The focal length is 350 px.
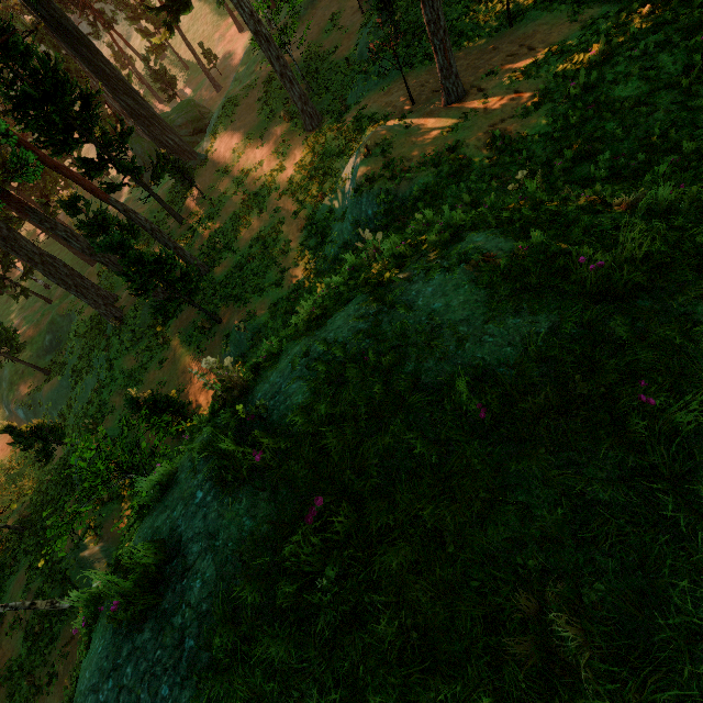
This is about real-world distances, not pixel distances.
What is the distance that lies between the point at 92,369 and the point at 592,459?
94.4 ft

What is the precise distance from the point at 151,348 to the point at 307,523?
2069 cm

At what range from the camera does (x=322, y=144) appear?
20172 mm

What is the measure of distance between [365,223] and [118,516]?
16.4m

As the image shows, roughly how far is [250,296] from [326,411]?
15.5 metres

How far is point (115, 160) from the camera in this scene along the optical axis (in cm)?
1986

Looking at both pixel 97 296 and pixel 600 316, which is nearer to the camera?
pixel 600 316

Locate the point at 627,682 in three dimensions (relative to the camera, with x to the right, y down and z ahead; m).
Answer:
(1.28, 1.53, 1.63)

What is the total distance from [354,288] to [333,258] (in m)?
8.79

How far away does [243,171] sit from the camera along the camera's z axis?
24828 mm

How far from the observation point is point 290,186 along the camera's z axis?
20.9 m

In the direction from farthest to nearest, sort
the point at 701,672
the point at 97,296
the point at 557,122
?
the point at 97,296 > the point at 557,122 > the point at 701,672

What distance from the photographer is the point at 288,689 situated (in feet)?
7.06

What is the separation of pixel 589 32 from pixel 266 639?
1652 centimetres

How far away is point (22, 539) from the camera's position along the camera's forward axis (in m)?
19.5

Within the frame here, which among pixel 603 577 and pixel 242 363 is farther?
pixel 242 363

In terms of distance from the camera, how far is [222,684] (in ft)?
7.91

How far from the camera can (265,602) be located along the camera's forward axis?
8.51 feet

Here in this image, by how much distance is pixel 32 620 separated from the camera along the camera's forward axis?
14.3 m

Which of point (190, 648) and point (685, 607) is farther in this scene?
point (190, 648)

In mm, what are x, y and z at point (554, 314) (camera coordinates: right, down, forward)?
(1843, -335, 3197)

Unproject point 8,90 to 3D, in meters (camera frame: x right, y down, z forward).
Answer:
(-17.64, -13.41, 18.06)

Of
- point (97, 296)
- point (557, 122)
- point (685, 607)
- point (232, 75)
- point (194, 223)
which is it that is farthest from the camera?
point (232, 75)
